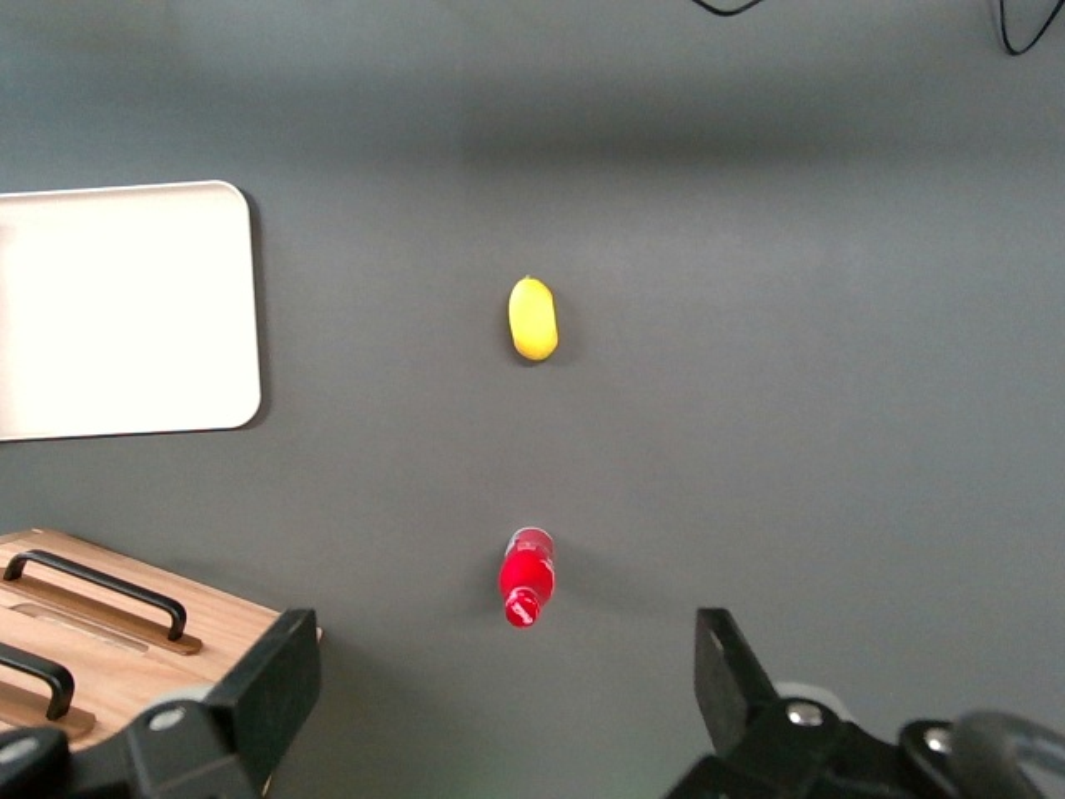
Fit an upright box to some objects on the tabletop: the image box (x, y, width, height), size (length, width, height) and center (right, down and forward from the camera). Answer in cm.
1. red bottle: [499, 528, 55, 100]; [4.6, 4.1, 18.7]; [-0.4, 15.9, 60.1] cm
2. yellow mango: [508, 276, 49, 85]; [8.7, 4.7, 4.2]; [0.0, -8.4, 67.3] cm

